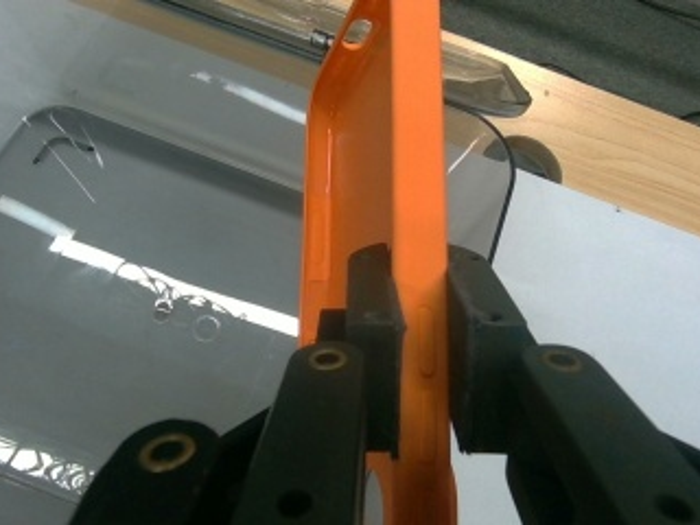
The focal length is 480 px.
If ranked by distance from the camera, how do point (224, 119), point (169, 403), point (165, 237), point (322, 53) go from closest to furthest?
point (322, 53), point (169, 403), point (165, 237), point (224, 119)

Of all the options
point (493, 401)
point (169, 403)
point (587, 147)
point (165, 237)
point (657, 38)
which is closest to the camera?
point (493, 401)

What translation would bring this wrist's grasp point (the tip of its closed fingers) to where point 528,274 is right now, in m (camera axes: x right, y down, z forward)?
(0.080, 0.000, 0.134)

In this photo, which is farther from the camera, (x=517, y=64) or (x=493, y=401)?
(x=517, y=64)

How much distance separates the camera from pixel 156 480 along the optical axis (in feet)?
0.175

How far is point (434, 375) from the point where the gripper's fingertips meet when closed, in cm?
2.9

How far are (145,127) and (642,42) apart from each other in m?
1.409

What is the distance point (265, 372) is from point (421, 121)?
0.505ft

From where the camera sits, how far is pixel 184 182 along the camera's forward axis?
0.246 metres

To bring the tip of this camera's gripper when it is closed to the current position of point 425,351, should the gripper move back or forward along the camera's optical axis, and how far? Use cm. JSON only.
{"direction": "back", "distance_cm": 2.4}

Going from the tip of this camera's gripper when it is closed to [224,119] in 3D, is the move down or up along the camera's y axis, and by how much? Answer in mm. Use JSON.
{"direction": "up", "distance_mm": 84}

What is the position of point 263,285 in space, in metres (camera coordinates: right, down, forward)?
(-0.041, 0.011, 0.232)

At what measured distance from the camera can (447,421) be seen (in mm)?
85

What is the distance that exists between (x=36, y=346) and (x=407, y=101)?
201mm

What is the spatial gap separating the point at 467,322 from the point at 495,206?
8.5 cm

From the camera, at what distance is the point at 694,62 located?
1221 millimetres

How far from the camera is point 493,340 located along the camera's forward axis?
73 mm

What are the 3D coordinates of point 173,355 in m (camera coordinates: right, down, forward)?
(-0.079, 0.042, 0.218)

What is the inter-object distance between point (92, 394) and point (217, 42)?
0.657 ft

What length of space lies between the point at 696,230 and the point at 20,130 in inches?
15.39

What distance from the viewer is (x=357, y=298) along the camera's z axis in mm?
83

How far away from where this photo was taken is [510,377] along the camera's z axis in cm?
7.4

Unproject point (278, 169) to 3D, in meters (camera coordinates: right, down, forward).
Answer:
(-0.037, -0.049, 0.253)

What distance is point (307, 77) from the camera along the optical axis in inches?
10.78

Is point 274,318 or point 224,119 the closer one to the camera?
point 274,318

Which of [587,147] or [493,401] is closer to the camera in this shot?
[493,401]

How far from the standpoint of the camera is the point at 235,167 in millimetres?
251
